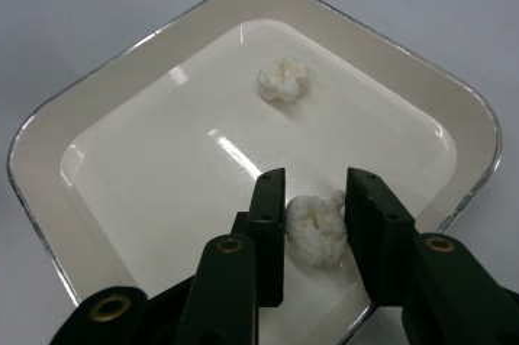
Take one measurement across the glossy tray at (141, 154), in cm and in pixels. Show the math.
True size: about 17.5 cm
Edge pixels: (14, 185), (465, 85)
Size in pixels = sqrt((465 - 14)^2 + (185 - 85)^2) = 462 px
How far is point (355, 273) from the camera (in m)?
0.099
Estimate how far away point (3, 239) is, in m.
0.129
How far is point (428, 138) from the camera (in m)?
0.128
